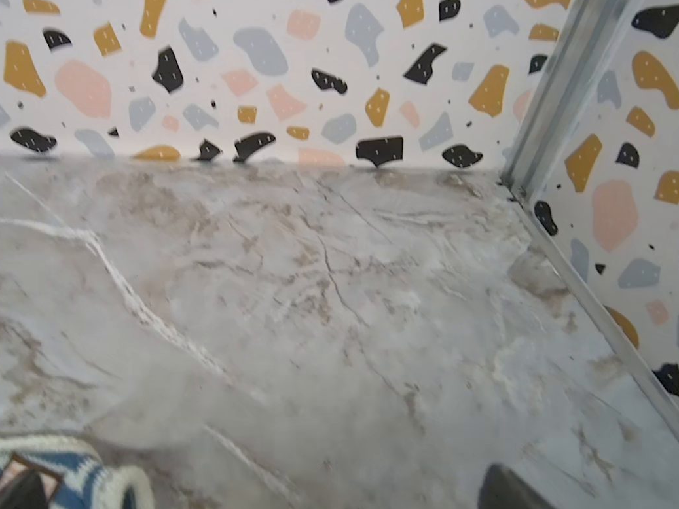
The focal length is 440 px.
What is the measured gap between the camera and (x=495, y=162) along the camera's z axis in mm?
566

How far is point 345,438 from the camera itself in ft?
0.895

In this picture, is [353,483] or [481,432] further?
[481,432]

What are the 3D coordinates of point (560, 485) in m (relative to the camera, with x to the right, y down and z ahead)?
(0.120, 0.122, 0.280)

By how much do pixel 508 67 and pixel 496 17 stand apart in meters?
0.054

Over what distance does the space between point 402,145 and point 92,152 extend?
0.360 meters

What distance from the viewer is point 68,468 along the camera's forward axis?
0.213 m

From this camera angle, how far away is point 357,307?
35.0cm

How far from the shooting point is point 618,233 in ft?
1.509

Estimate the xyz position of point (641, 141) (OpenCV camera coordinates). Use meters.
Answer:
(0.260, -0.095, 0.441)

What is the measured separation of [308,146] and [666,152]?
321mm

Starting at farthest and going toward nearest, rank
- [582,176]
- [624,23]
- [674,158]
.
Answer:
1. [582,176]
2. [624,23]
3. [674,158]

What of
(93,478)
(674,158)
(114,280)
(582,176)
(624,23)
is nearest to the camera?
(93,478)

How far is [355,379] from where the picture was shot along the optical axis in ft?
0.995

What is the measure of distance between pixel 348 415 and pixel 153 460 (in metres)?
0.118

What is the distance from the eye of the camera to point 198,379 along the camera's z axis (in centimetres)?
28.0

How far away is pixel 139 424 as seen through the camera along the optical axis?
0.252 meters

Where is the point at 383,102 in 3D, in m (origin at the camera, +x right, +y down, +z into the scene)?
(0.044, -0.157, 0.496)

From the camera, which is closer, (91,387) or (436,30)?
(91,387)

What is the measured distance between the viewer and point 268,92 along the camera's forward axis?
46.6cm

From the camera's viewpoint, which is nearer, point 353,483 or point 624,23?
point 353,483

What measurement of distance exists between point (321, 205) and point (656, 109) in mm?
295

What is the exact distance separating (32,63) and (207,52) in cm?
18.1
